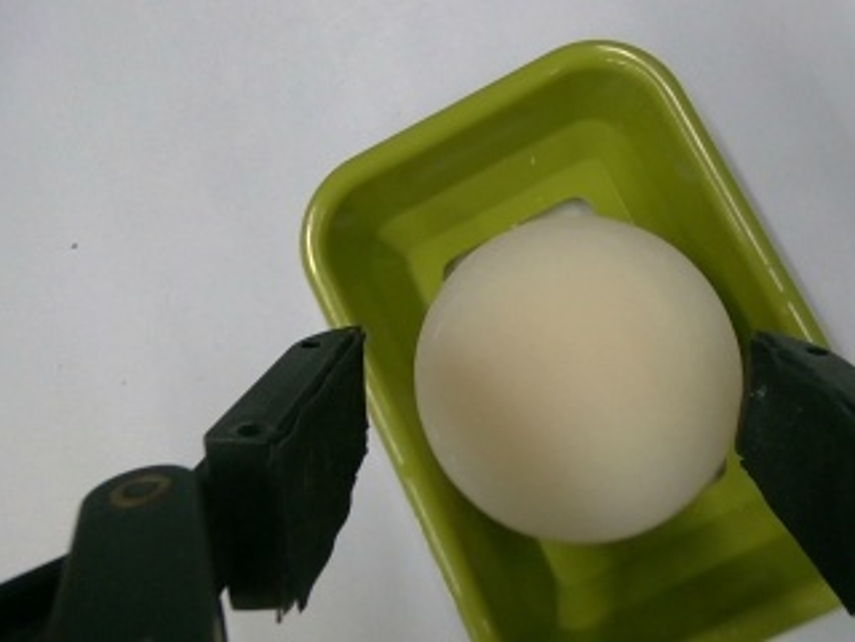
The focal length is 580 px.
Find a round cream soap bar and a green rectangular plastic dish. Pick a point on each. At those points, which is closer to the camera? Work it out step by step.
Round cream soap bar: at (578, 362), depth ~ 11.1 cm
Green rectangular plastic dish: at (581, 127), depth ~ 14.4 cm
Compare the depths: 11.1 < 14.4
Closer: round cream soap bar
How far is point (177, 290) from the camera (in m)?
0.172
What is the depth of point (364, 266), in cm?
14.1
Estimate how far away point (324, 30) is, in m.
0.173
